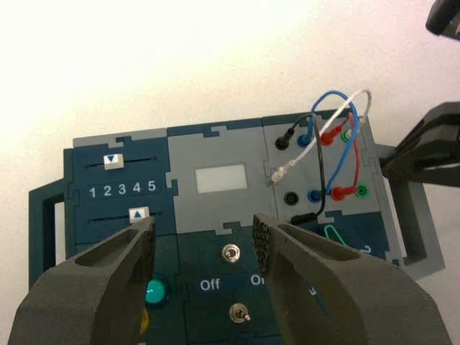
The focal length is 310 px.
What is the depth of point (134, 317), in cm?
10.8
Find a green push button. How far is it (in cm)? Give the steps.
Location: (155, 291)
Edges: (155, 278), (155, 303)
Apparent size = 303 − 278 = 25 px
True size ≈ 2.2 cm
Distance = focal length × true size ÷ apparent size = 310 × 2.2 ÷ 25 = 27.3 cm
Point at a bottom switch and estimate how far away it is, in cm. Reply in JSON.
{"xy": [240, 313], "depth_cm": 28.0}
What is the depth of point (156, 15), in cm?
46.8
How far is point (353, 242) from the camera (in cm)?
29.0
